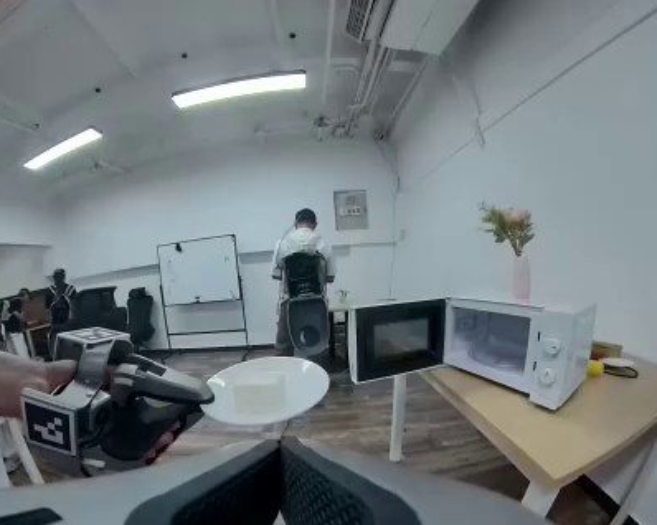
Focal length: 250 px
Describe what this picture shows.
A hand with a gripper device holds a white plate with a pale block on it near an open white microwave on a table, while a person stands with their back turned in a white-walled room.
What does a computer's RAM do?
It temporarily holds the data and programs that the computer is currently using.
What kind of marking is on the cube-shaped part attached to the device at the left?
It has a black and white square marker pattern, like a blocky code.
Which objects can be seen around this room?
There is a microwave, a table, a vase of flowers, a plate, a whiteboard, chairs and ceiling lights.
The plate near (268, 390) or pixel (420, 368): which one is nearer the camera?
The plate near (268, 390)
